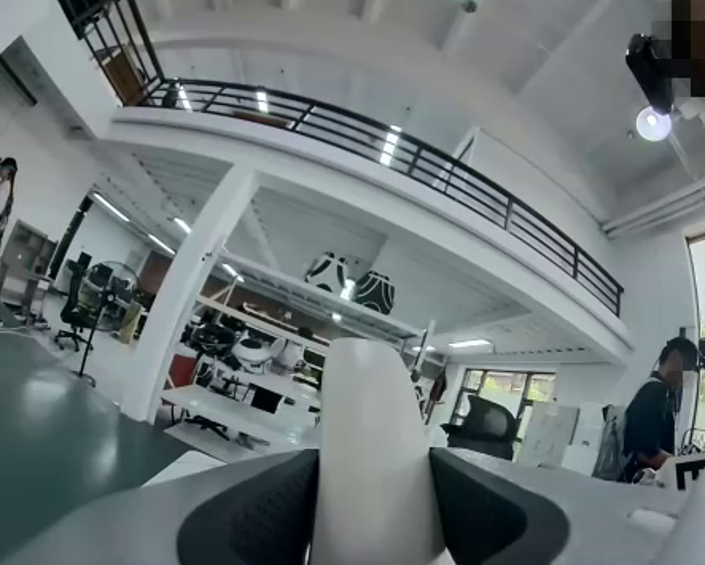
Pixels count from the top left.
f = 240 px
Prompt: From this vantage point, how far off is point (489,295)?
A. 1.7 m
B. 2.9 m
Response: B

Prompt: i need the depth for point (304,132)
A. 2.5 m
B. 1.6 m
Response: A

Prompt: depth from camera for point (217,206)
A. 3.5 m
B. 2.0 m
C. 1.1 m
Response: B

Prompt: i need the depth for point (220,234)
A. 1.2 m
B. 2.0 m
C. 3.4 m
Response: B

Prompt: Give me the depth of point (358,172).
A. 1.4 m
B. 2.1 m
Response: B

